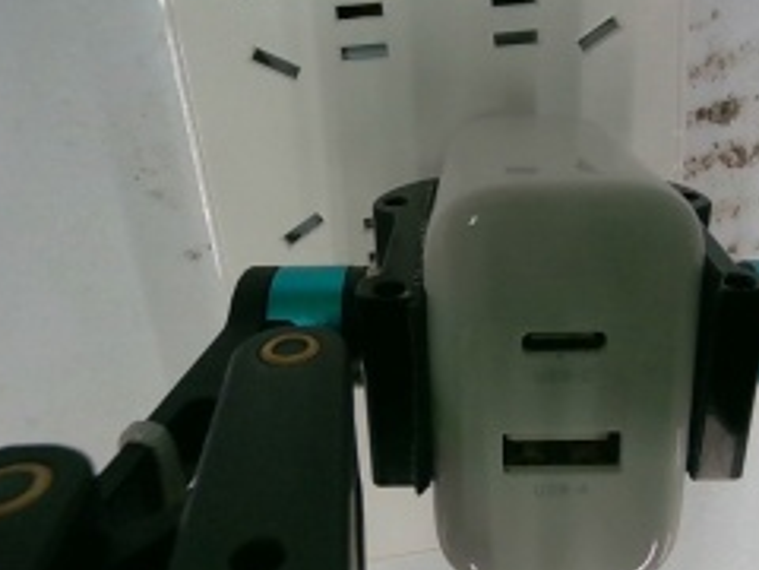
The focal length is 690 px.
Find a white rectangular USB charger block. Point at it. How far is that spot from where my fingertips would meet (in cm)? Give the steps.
Where the fingertips would meet: pixel (521, 280), depth ≈ 11.2 cm
White rectangular USB charger block: pixel (564, 232), depth ≈ 7.3 cm
Ahead = object depth − fingertip depth = 7.3 − 11.2 = -3.9 cm
Right of the fingertips ≈ 0.1 cm
Down from the fingertips ≈ -0.7 cm
Straight-line distance = √(ahead² + right² + down²) = √((-3.9)² + 0.1² + (-0.7)²) = 4.0 cm
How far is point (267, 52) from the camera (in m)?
0.110
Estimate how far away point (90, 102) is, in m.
0.134
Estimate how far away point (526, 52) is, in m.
0.115
